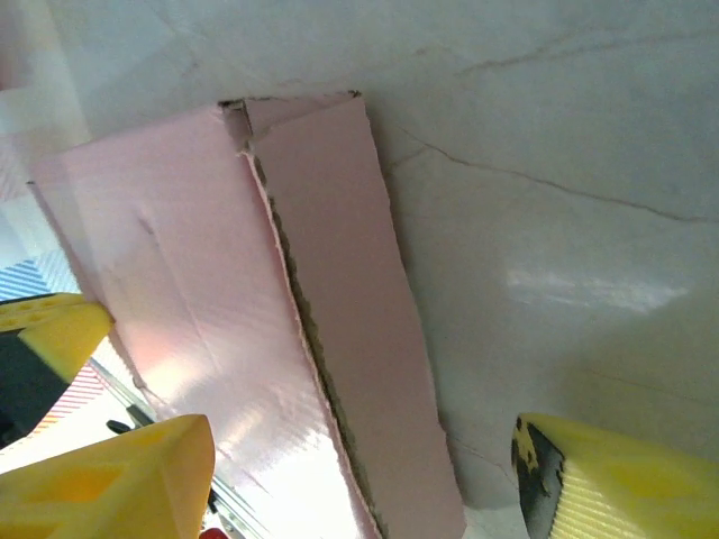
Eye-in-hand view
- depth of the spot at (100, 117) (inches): 7.9
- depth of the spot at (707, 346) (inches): 2.7
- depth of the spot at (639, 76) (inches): 2.4
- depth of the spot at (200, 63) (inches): 5.0
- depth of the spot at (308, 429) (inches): 4.2
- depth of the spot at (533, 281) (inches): 3.4
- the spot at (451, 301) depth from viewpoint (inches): 4.1
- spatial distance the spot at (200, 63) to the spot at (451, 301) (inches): 3.9
